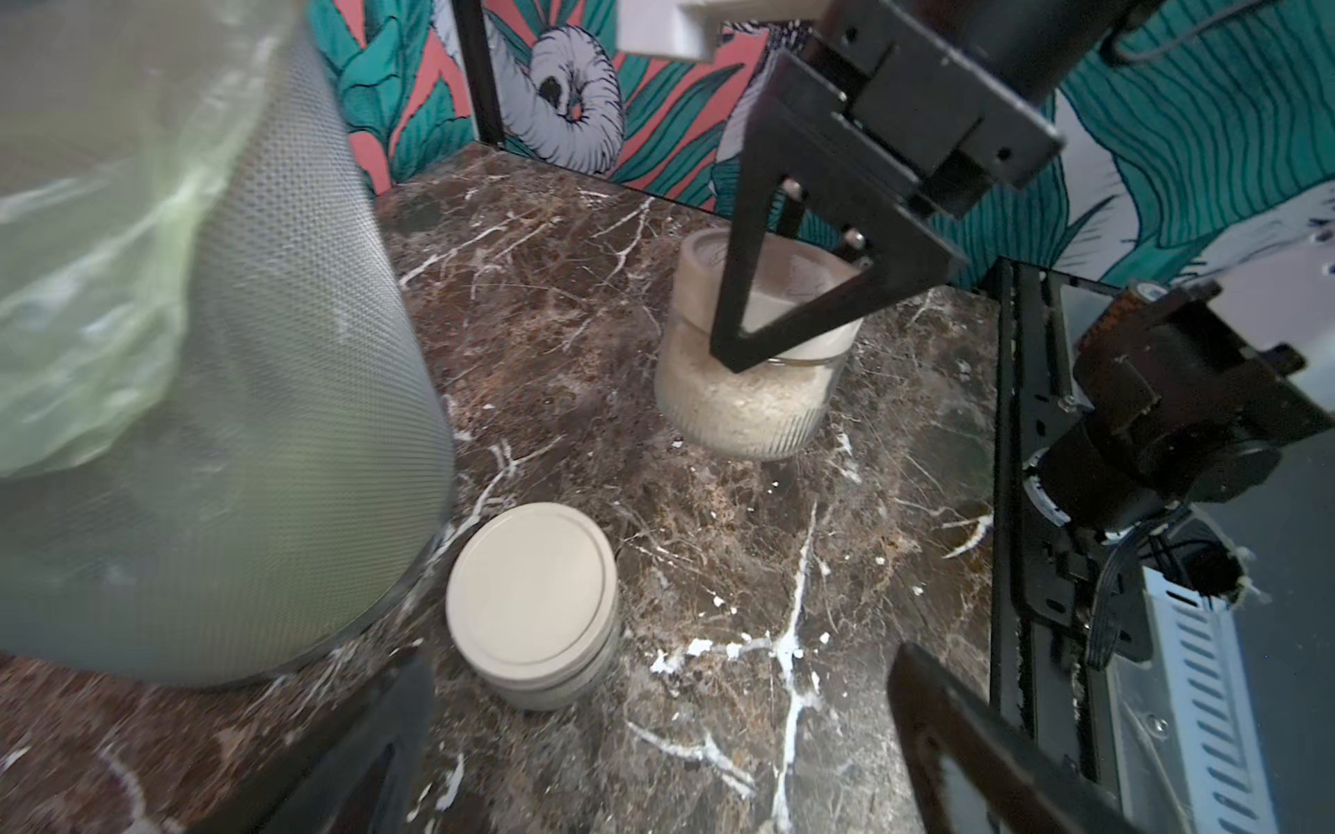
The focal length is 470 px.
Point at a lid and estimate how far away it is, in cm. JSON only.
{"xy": [530, 595], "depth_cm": 22.0}
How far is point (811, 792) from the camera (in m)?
0.239
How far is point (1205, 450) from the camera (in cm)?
23.6
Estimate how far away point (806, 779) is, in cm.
24.2
